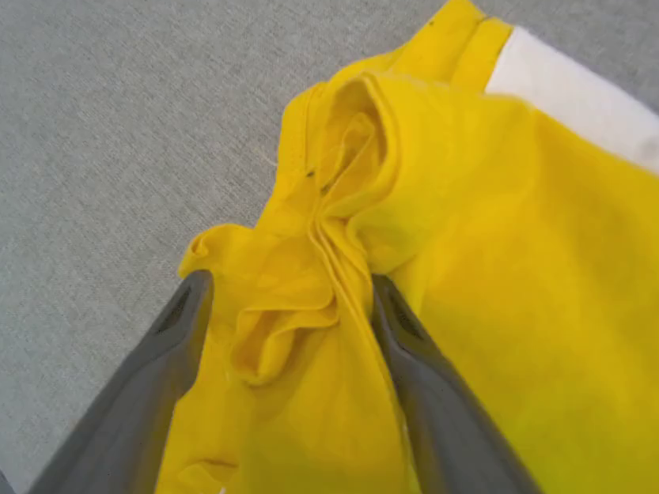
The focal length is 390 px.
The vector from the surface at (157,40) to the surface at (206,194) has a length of 7.0 cm.
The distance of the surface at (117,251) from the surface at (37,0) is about 13.8 cm.
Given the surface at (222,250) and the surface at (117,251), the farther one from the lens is the surface at (117,251).
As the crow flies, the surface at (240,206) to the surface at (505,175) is 7.9 cm.
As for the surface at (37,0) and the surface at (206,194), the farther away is the surface at (37,0).
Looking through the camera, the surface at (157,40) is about 14.5 cm away.
